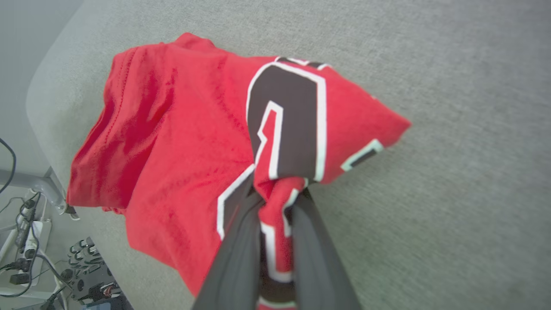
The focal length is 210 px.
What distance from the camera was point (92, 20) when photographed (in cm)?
33.6

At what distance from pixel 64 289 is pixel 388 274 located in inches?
38.85

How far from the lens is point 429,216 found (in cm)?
11.2

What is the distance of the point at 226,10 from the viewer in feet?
0.711

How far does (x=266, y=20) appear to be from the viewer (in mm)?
193

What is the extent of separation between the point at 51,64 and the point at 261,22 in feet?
1.392

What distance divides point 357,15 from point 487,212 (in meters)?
0.158

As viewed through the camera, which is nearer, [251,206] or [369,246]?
[251,206]

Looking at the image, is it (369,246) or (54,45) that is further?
(54,45)

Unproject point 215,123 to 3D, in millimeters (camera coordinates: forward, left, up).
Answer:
(143, 40, 20)

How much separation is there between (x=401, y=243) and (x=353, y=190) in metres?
0.038

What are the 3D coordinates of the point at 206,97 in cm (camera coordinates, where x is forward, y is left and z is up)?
(14.0, 4.5, 3.7)

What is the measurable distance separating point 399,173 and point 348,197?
0.107 feet

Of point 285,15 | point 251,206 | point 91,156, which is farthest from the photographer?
point 285,15

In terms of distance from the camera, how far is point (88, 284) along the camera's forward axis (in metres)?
0.443

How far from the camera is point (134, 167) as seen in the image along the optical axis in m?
0.164

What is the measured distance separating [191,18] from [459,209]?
291 mm

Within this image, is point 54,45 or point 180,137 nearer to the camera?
point 180,137

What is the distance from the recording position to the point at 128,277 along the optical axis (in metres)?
0.188

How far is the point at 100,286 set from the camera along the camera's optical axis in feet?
1.440

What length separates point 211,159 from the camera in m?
0.141

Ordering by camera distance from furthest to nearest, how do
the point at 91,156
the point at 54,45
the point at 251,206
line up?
the point at 54,45 > the point at 91,156 > the point at 251,206

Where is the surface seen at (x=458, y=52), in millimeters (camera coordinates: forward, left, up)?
(130, -119, 65)
